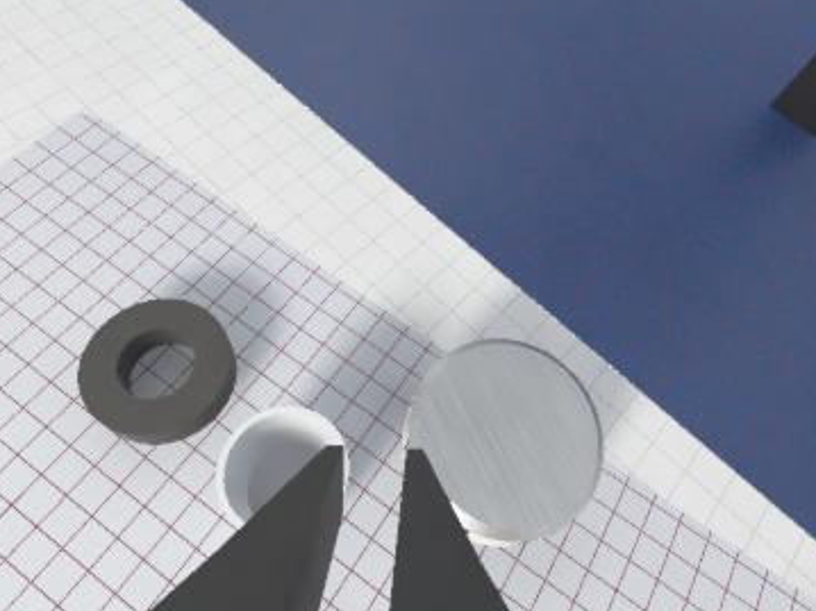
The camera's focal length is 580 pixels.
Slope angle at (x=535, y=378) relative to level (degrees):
0
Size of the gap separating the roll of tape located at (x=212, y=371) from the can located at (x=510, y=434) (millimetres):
81
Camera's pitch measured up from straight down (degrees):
25
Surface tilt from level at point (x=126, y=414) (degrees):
0
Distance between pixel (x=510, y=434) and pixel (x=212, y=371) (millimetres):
131
